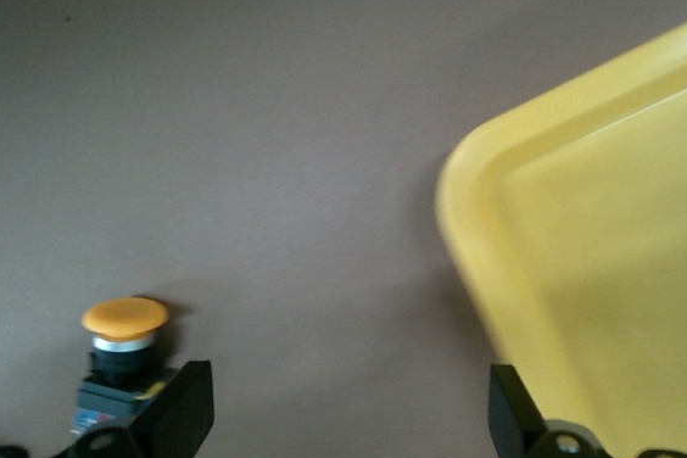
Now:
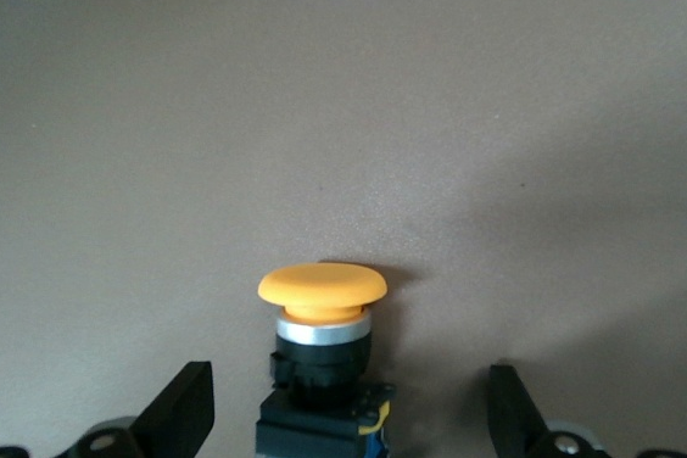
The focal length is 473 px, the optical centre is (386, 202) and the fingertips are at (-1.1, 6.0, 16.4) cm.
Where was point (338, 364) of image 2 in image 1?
[129, 362]
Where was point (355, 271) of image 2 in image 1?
[149, 307]
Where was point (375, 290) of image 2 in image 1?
[159, 320]
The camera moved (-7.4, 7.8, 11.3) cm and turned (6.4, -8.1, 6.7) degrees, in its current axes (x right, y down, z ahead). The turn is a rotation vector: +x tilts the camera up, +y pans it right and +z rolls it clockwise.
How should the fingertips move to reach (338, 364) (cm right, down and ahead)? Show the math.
Same point in image 1: (129, 362)
Lens distortion: small
Corrected for the turn = (129, 362) rotated by (-6.4, 8.1, -6.7) degrees = (223, 436)
Disparity in x = 223 - 338 = -115 px
Pixels from centre = 223 - 386 = -163 px
Depth = (focal length * move right - pixels from centre * move ahead) / disparity = (473 * (-7.4) - (-163) * 11.3) / (-115) = (-3500.2 - (-1841.9)) / (-115) = -1658.3 / (-115) = 14.4 cm
Right of the camera = (x - centre x) * depth / focal length = (338 - 386) * 14.4 / 473 = -1.5 cm
Down from the camera = (y - centre y) * depth / focal length = (364 - 202) * 14.4 / 473 = 4.9 cm
Offset = (right, down, depth) - fingertips = (-1.5, 4.9, 14.4) - (-1.1, 6.0, 16.4) = (-0.4, -1.1, -2.0) cm
Between the fingers? maybe
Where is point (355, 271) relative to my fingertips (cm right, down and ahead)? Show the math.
Same point in image 1: (149, 307)
Lens distortion: small
Corrected for the turn = (149, 307) rotated by (-6.4, 8.1, -6.7) degrees = (237, 379)
Disparity in x = 237 - 355 = -118 px
Pixels from centre = 237 - 386 = -149 px
Depth = (focal length * move right - pixels from centre * move ahead) / disparity = (473 * (-7.4) - (-149) * 11.3) / (-118) = (-3500.2 - (-1683.7)) / (-118) = -1816.5 / (-118) = 15.4 cm
Right of the camera = (x - centre x) * depth / focal length = (355 - 386) * 15.4 / 473 = -1.0 cm
Down from the camera = (y - centre y) * depth / focal length = (271 - 202) * 15.4 / 473 = 2.2 cm
Offset = (right, down, depth) - fingertips = (-1.0, 2.2, 15.4) - (-1.1, 6.0, 16.4) = (0.1, -3.8, -1.0) cm
Between the fingers? no
